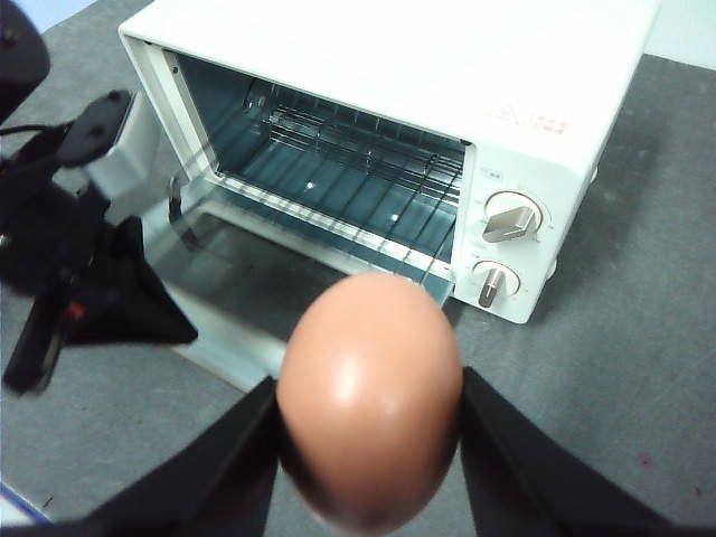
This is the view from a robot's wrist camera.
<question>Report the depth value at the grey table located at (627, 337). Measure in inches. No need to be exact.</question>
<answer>Roughly 17 inches.</answer>
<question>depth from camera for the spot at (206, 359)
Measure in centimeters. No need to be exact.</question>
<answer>Roughly 44 centimeters.</answer>
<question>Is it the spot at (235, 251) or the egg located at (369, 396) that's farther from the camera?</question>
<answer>The spot at (235, 251).</answer>
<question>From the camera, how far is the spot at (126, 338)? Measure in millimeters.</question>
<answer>Roughly 329 millimeters.</answer>
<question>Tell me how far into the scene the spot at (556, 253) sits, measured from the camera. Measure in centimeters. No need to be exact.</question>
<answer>Roughly 34 centimeters.</answer>
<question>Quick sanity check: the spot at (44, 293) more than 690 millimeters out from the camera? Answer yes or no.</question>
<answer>No.</answer>
